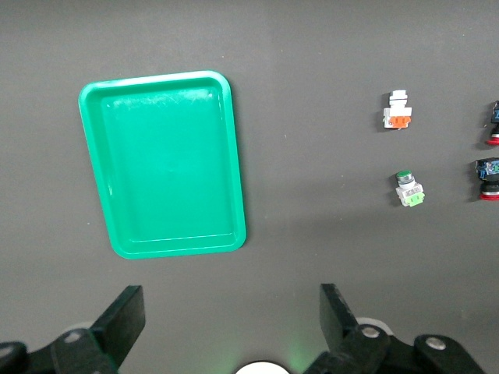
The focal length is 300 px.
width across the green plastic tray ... 0.261 metres
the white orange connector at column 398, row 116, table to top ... 0.029 metres
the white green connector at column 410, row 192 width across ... 0.042 metres
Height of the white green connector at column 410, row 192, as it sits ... 0.030 metres
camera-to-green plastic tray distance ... 0.561 metres
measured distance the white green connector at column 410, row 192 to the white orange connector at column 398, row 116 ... 0.141 metres
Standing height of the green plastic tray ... 0.030 metres
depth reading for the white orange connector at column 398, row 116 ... 0.515 metres
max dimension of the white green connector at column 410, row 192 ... 0.067 metres
